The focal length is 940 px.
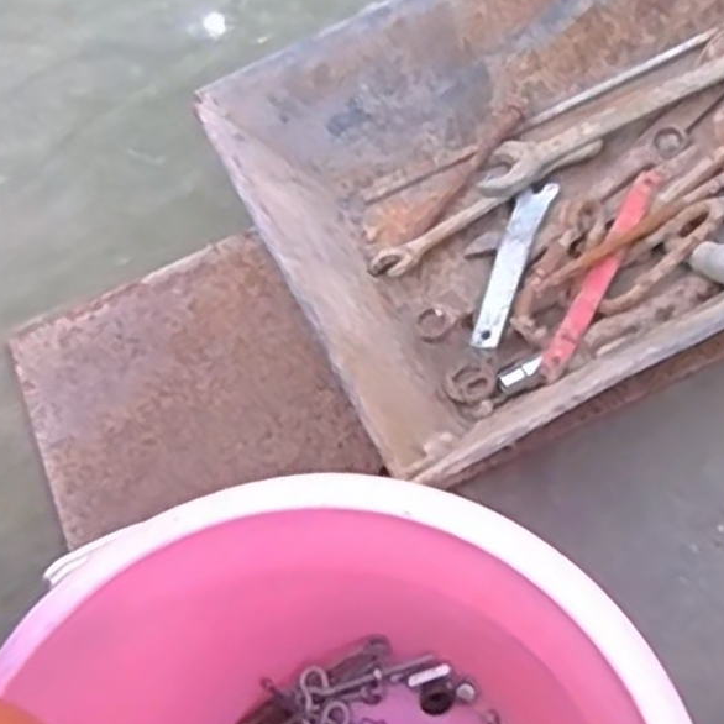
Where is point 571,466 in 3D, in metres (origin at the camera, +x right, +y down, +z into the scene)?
(0.142, 0.071, 0.627)

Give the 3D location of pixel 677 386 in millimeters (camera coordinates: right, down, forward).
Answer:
(217, 17, 634)

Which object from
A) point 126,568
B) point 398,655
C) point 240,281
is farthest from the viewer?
point 240,281

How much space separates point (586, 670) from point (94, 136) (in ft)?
2.072

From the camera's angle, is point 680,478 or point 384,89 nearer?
point 680,478

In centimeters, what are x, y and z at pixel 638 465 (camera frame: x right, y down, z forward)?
(18.6, 7.0, 62.4)

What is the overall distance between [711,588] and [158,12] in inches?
26.51

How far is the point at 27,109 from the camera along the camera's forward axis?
82.5 cm

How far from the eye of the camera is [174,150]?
801 millimetres

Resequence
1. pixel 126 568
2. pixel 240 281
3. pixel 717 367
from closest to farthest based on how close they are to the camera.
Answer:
pixel 126 568
pixel 717 367
pixel 240 281

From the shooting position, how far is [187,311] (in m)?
0.719

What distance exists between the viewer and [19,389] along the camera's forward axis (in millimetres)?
719

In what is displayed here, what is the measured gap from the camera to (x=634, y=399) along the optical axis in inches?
24.94

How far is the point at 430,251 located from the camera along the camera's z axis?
2.275 ft

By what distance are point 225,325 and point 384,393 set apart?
0.185 metres

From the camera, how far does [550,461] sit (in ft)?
2.064

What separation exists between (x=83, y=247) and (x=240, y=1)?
273mm

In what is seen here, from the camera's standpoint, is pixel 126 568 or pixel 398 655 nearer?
pixel 126 568

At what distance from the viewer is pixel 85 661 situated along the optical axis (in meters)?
0.406

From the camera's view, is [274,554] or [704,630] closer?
[274,554]

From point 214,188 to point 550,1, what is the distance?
11.84 inches

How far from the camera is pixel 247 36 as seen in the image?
0.847 meters

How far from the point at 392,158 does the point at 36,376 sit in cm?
31.5
